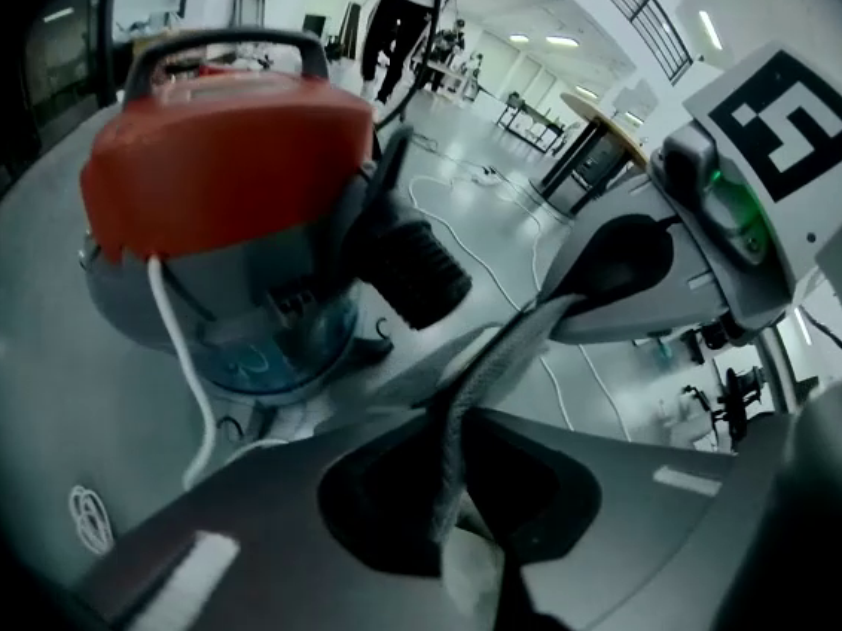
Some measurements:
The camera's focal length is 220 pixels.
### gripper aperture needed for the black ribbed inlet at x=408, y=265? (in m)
~0.058 m.

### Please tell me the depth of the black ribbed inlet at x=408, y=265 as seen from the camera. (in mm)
~119 mm.

